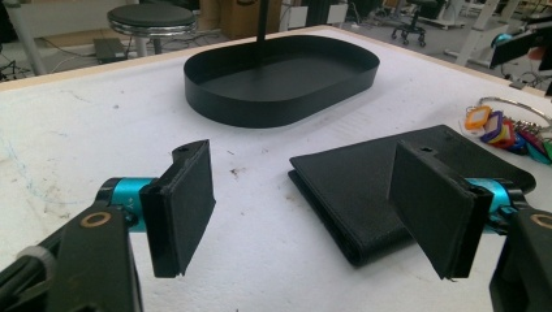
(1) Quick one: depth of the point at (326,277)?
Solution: 6.5 inches
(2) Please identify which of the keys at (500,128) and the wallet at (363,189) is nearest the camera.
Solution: The wallet
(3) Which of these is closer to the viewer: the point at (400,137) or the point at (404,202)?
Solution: The point at (404,202)
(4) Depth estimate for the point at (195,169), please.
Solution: 3.5 inches
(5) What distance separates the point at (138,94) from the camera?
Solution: 12.4 inches
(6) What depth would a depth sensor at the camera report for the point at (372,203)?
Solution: 7.6 inches
